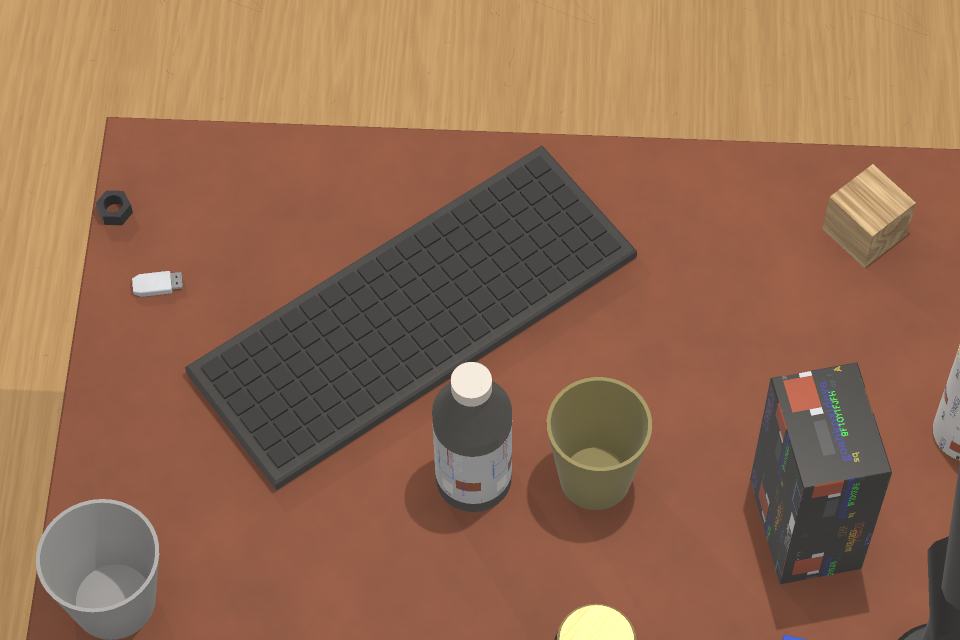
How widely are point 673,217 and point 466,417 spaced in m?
0.34

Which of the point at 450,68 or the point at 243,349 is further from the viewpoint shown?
the point at 450,68

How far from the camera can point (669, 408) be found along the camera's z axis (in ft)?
6.33

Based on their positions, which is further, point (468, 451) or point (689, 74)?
point (689, 74)

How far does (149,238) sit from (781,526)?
0.58 meters

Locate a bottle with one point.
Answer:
(472, 439)

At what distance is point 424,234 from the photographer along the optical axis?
1.99m

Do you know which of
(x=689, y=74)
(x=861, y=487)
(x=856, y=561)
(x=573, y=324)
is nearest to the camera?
(x=861, y=487)

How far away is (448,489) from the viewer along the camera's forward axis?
73.52 inches

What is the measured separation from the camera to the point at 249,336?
194.6 cm

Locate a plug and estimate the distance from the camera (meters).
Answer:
[156,283], 1.982 meters

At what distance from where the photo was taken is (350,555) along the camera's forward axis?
73.60 inches

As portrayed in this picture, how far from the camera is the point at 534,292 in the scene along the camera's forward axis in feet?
6.44

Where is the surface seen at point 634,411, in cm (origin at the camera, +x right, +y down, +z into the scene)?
(11.8, 7.0, 184.4)

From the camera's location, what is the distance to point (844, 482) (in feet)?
5.61

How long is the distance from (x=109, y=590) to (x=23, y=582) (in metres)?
0.70

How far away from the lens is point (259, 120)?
2804 mm

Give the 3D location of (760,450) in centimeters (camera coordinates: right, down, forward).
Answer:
(21.3, 9.9, 183.5)

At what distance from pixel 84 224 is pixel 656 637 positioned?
112.8cm
